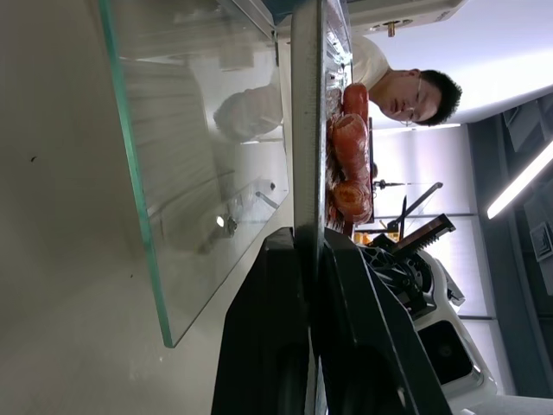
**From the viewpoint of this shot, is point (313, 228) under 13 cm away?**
Yes.

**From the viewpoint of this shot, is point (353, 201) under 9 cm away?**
No.

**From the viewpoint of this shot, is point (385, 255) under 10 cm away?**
No.

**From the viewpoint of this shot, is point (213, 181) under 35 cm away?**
Yes.

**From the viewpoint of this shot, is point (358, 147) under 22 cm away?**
Yes.

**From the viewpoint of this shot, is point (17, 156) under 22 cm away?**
Yes.

